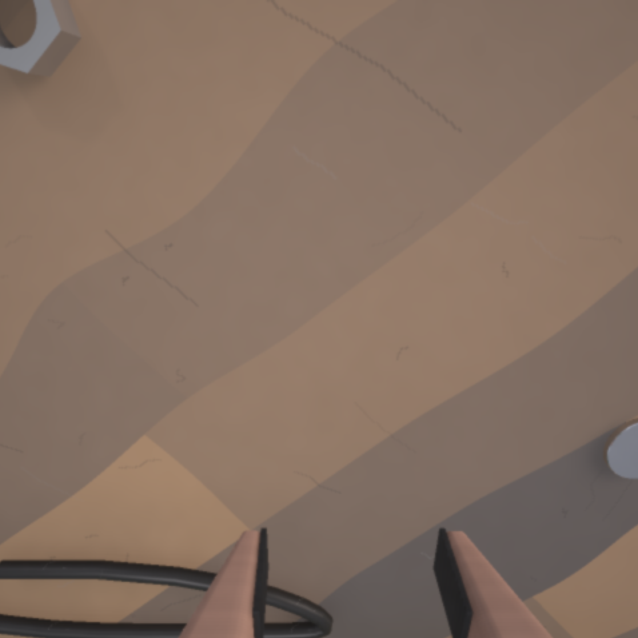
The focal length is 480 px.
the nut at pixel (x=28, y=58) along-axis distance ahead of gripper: 0.017 meters.
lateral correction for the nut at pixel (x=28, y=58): Left.
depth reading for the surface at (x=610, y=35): 0.087 meters.
